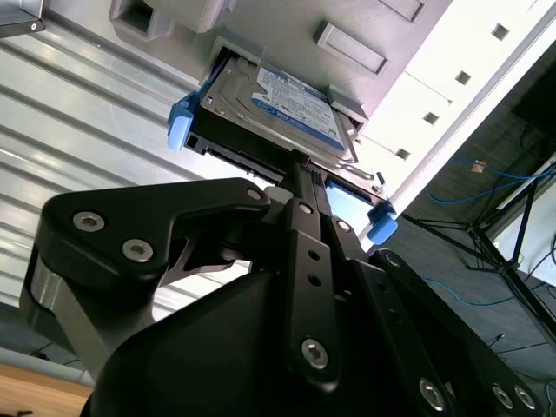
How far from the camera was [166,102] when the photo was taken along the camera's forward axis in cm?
30.2

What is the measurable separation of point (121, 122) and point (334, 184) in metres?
0.24

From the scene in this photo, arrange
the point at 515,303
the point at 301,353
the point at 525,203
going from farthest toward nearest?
the point at 515,303, the point at 525,203, the point at 301,353

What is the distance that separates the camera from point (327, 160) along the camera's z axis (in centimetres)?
16.7

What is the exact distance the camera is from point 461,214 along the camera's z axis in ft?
4.42

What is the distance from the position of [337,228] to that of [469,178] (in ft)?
4.39

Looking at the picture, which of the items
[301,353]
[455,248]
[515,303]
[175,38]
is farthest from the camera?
[515,303]

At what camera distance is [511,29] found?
0.27m

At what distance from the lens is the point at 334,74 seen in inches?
10.92

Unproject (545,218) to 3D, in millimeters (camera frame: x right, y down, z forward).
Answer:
(939, 41, 1191)

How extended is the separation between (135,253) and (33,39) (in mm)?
301

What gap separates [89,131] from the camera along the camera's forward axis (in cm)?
31.7

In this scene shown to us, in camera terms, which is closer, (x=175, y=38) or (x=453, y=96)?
(x=175, y=38)

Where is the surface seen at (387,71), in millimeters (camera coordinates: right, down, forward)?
(88, -109, 275)

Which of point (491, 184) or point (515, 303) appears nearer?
point (491, 184)

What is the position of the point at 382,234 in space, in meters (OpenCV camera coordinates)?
(0.052, 0.014, 0.169)

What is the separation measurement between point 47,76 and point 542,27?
15.90 inches

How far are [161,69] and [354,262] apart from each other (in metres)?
0.26

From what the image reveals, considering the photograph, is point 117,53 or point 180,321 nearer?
point 180,321

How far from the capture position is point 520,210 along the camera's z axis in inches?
46.10

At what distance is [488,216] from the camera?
1257 mm

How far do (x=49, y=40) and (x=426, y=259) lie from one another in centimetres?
149.5

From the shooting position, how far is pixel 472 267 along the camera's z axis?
4.852 feet
